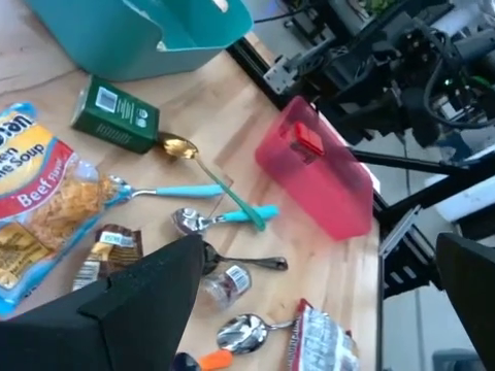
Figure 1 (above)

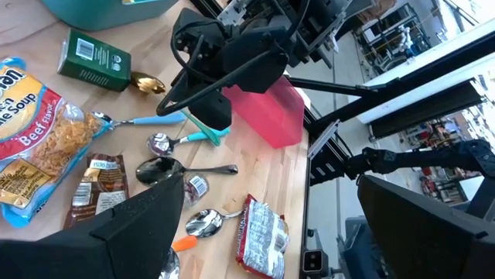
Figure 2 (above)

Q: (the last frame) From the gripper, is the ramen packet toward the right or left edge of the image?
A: left
